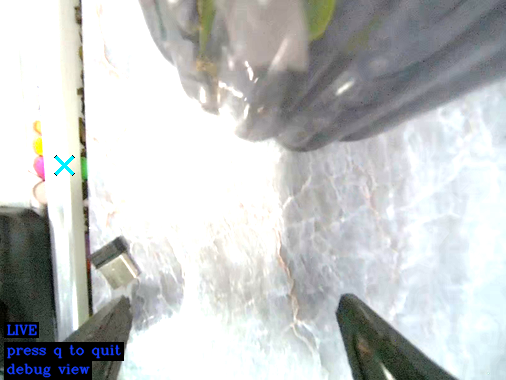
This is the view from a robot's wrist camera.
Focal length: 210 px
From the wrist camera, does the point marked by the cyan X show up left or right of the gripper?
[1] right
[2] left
2
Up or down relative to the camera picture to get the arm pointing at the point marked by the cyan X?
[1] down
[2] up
2
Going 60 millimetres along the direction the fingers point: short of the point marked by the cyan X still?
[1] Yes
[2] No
2
